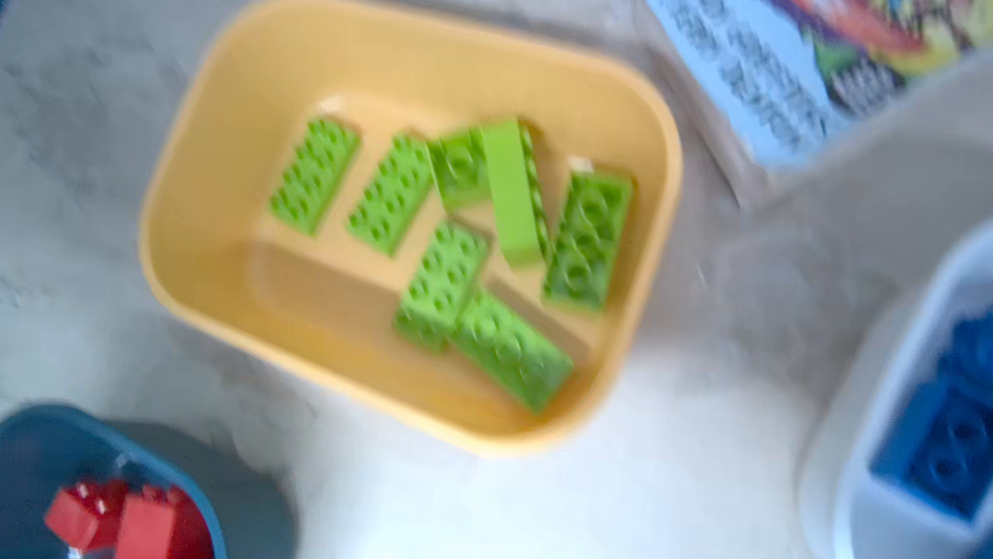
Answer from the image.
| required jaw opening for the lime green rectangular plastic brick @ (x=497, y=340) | 3.3 centimeters |
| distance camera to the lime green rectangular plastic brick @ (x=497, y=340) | 24.7 centimeters |
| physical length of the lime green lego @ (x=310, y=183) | 6.5 centimeters |
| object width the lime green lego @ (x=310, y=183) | 3.4 centimeters |
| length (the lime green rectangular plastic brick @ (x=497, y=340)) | 6.5 centimeters |
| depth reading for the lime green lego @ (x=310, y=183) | 27.9 centimeters |
